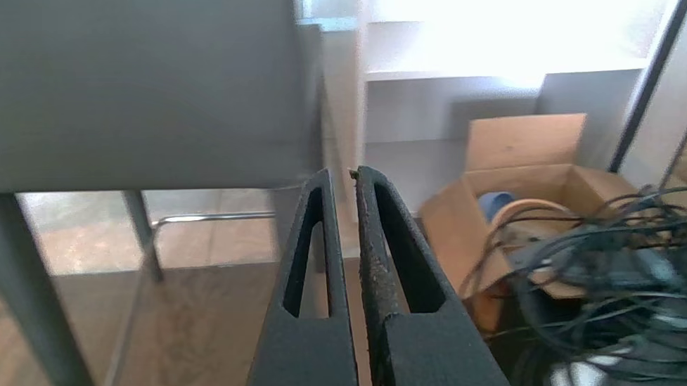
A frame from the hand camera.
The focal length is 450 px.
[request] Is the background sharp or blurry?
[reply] Rather blurry
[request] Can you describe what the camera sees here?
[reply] Two dark gripper fingers point into a room with a brown floor, with a large grey panel and metal legs on the left. On the right, an open cardboard box sits in front of pale shelving, next to a tangle of dark cables.
[request] From the camera, how far is the spot at (57, 224) in millimeters? A rough figure will do.
[reply] Estimated at 1170 millimetres.
[request] Please tell me whether the point at (87, 61) or the point at (213, 217) is farther from the camera.
[reply] Looks like the point at (213, 217).
[request] Length of the straight line joining the point at (213, 217) and the open cardboard box at (537, 172) in millimeters? A rough figure will do.
[reply] Roughly 787 millimetres in a straight line.
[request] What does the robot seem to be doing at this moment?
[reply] It isn't clear; the gripper fingers are nearly closed and don't appear to be holding any sizeable object.
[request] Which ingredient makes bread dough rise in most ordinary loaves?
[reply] Yeast
